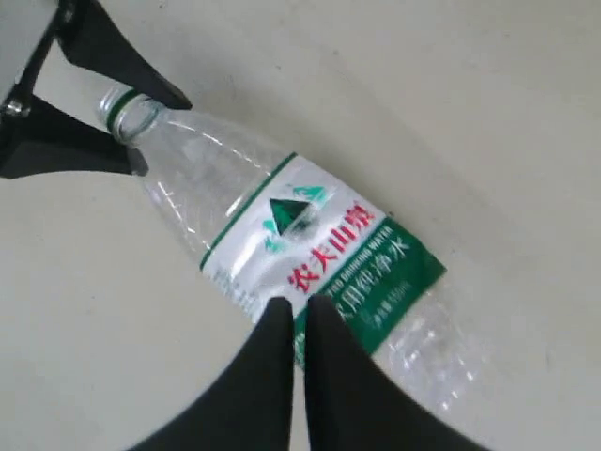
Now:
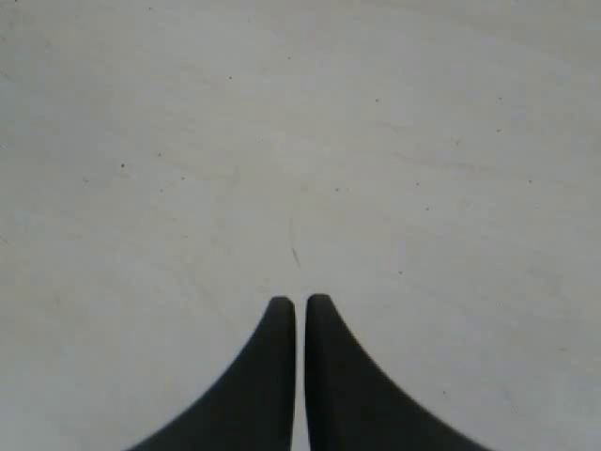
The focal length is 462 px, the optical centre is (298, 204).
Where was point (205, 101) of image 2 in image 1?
[502, 192]
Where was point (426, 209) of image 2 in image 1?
out of view
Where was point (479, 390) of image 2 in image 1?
out of view
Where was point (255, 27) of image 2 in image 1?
[585, 139]
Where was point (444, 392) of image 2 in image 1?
out of view
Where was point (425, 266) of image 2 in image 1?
out of view
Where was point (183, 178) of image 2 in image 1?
[455, 255]
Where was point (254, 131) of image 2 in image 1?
[547, 242]
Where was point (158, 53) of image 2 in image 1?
[462, 118]
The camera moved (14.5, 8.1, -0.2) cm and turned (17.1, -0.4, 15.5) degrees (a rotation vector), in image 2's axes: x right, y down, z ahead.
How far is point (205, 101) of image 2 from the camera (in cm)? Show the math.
In image 1: (502, 192)
Lens distortion: small
Without the rotation = (502, 192) rotated by (-17.1, 0.4, -15.5) degrees = (518, 274)
Parallax in x = 518 - 205 = 313 px
Pixels from centre = 518 - 298 = 220 px
Depth = (focal length × move right - pixels from centre × move ahead) / parallax = (462 × 14.5 - 220 × (-0.2)) / 313 = (6699 - (-44)) / 313 = 6743 / 313 = 21.5 cm
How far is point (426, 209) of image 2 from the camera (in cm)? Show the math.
In image 1: out of view, so can't triangulate
Depth ≈ 17.6 cm
